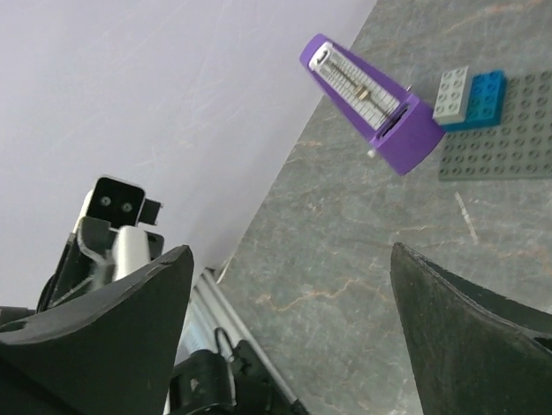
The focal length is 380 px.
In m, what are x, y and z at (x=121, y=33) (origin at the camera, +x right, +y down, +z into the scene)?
(-0.229, -0.259, 0.575)

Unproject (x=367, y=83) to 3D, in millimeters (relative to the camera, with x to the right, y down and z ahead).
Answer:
(107, -144, 439)

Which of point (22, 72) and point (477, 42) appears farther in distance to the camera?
point (22, 72)

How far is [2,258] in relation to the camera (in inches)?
24.15

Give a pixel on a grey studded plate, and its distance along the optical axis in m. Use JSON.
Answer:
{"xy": [509, 127], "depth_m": 0.415}

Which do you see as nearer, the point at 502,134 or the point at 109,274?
the point at 109,274

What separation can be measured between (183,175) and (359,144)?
1.049 feet

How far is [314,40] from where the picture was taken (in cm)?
42.1

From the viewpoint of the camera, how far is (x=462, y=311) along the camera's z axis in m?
0.08

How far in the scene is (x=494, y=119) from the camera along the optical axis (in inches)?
16.55

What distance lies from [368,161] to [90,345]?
530 millimetres

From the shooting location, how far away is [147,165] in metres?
0.67

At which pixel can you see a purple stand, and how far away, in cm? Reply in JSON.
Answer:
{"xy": [372, 106], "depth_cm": 45.6}

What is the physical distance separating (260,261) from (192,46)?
0.38m

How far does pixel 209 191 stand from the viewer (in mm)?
739

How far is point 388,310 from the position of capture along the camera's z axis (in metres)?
0.46

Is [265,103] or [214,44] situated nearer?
[214,44]

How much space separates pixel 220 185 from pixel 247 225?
0.370 feet

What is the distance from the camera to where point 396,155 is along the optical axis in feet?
1.59
